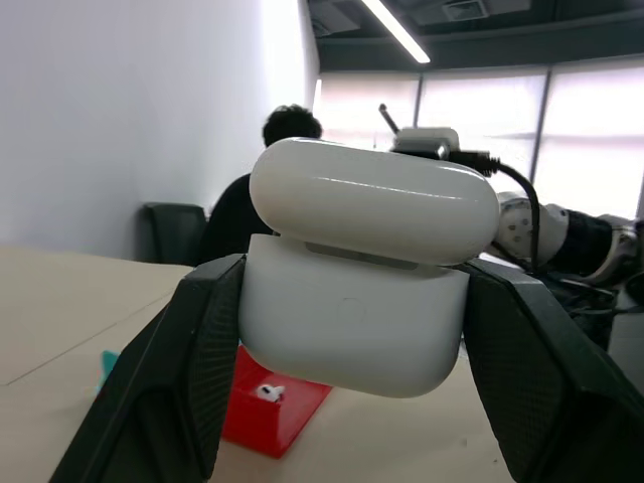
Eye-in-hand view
what is distance of point (569, 257) to the camera
(a) 21 inches (b) 5 inches (c) 9 inches (d) 13 inches
(d)
Please tell me the depth of point (577, 221) as seen from the camera.
(a) 13 inches (b) 7 inches (c) 4 inches (d) 2 inches
(a)
Give the depth of point (279, 248) relative to the camera.
(a) 2 inches (b) 4 inches
(b)
What's the camera depth reading for point (251, 346)?
(a) 3 inches (b) 2 inches
(a)
Can you tell how far point (218, 316) is from the camera?
(a) 3 inches (b) 9 inches (c) 15 inches (d) 5 inches
(a)
